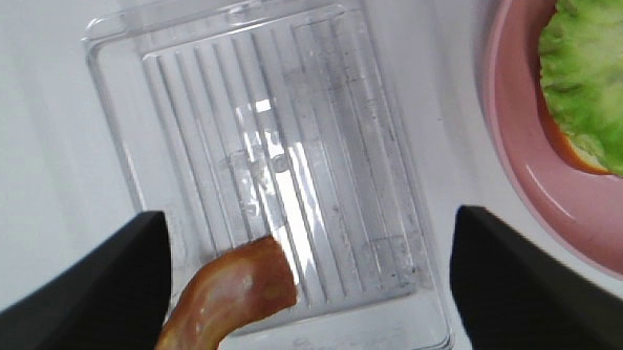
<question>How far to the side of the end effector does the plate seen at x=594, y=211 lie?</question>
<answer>0.158 metres to the right</answer>
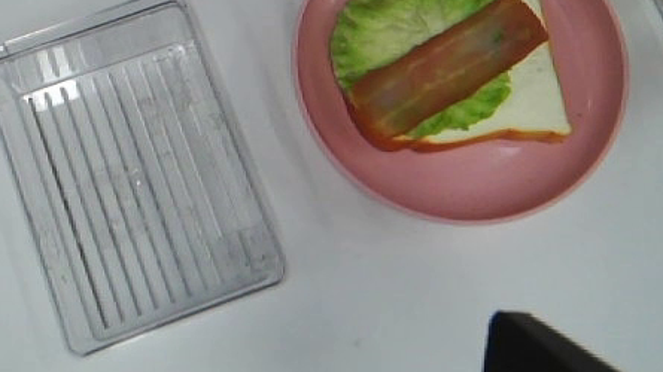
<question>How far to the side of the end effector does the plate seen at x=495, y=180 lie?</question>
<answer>0.170 metres to the right</answer>
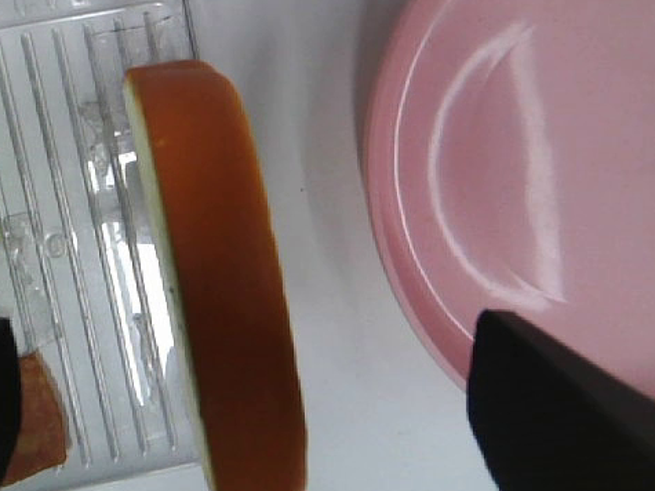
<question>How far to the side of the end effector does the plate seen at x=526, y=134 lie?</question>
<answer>0.105 metres to the right</answer>
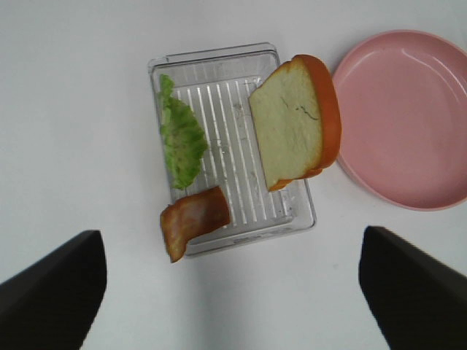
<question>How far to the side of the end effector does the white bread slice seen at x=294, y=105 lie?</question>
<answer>0.056 metres to the right</answer>
